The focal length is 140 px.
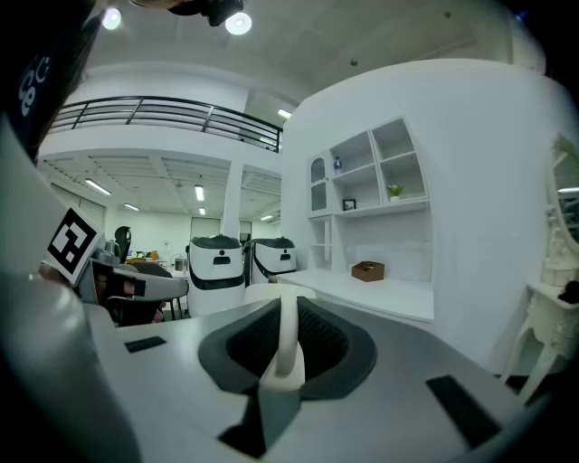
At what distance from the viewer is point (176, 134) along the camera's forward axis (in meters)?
1.496

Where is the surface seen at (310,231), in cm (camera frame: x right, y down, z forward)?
(19.2, 0.7, 130.9)

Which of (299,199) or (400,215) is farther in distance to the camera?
(299,199)

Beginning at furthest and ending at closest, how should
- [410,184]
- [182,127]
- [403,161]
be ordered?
[182,127]
[410,184]
[403,161]

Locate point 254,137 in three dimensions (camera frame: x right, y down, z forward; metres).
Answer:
(-0.727, -1.880, 2.395)

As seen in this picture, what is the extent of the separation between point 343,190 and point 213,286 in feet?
4.932

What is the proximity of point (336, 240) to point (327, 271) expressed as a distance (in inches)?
12.45

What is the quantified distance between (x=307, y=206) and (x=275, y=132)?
2.449 meters

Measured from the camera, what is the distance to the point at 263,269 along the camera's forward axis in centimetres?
154.7

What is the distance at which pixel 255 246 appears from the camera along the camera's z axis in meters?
1.675

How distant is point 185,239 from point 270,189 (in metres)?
3.887

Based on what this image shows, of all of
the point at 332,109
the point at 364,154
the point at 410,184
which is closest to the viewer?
the point at 410,184

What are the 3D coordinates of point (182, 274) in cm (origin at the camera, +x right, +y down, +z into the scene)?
(-143.3, 57.1, 148.7)

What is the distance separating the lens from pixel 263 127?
8.344 feet

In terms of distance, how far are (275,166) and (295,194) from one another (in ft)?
2.717

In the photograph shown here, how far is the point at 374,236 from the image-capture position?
3.453ft

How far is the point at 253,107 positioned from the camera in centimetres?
290.9

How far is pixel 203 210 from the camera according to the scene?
4424 millimetres

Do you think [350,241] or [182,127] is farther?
[182,127]

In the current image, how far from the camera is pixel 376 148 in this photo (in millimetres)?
814

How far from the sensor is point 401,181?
0.844 meters

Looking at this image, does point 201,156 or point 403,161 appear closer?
point 403,161

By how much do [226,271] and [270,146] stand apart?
2.603 metres
